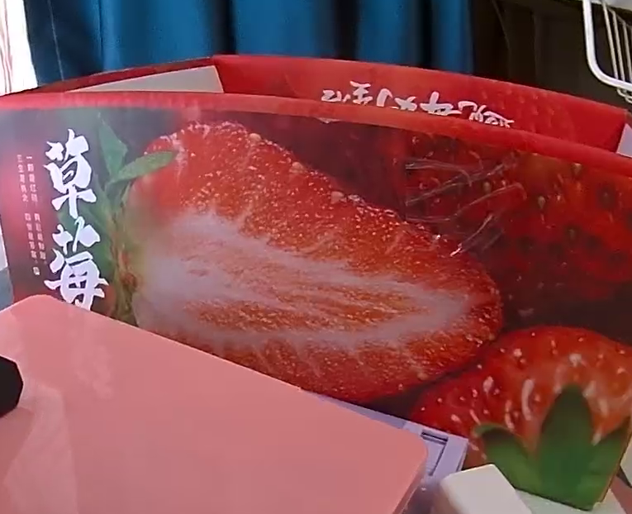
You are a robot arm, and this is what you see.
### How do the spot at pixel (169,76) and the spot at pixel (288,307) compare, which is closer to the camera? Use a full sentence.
Of the spot at pixel (169,76) and the spot at pixel (288,307), the shallower in depth is the spot at pixel (288,307).

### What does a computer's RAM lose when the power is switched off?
The data stored in it

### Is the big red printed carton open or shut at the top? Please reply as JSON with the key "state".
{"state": "open"}

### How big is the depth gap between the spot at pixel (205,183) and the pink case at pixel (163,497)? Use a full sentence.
Relative to the pink case at pixel (163,497), the spot at pixel (205,183) is further back by 3.9 inches.

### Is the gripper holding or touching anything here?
No gripper can be clearly made out, so I can't see it holding or touching anything.

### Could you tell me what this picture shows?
A smooth pink object sits in front of a red box printed with large strawberries and Chinese characters, with a blue curtain behind.

